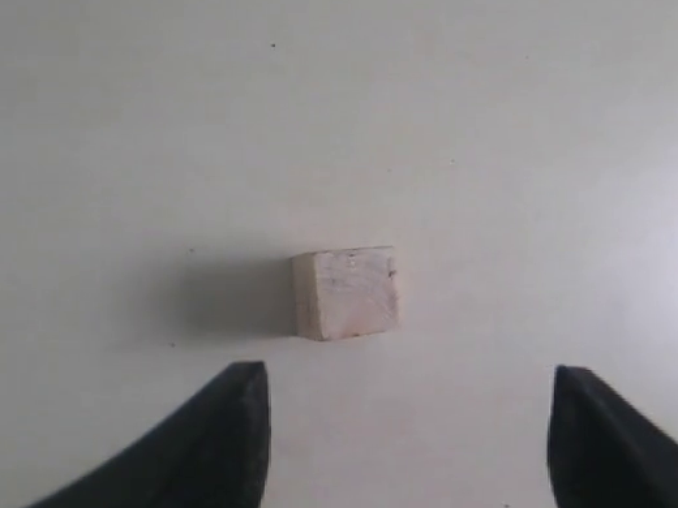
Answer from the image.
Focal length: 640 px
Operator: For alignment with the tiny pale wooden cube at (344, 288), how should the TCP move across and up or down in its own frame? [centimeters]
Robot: left 3.1; down 4.8
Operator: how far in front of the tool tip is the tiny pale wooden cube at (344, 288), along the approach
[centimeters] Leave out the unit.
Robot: 15.8
